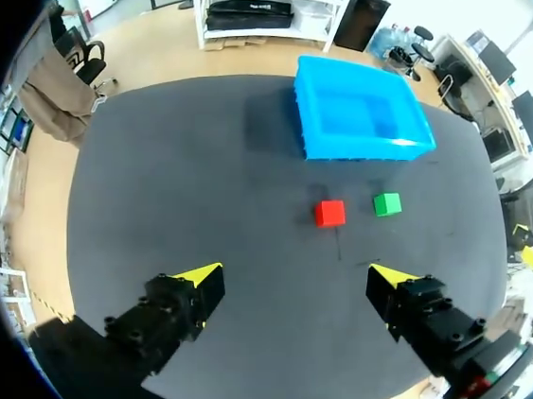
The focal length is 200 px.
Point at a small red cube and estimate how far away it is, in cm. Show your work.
Pixel: (328, 211)
Endpoints: (330, 200), (330, 226)
Apparent span = 226 - 200 = 26 px
Physical span: about 3.3 cm
Distance = focal length * physical span / apparent span = 200 * 3.3 / 26 = 25.4 cm
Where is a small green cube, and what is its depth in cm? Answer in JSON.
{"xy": [387, 204], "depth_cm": 26.8}
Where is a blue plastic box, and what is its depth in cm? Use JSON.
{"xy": [360, 112], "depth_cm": 33.9}
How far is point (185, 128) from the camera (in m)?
0.271
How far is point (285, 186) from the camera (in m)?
0.276
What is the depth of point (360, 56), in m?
1.537
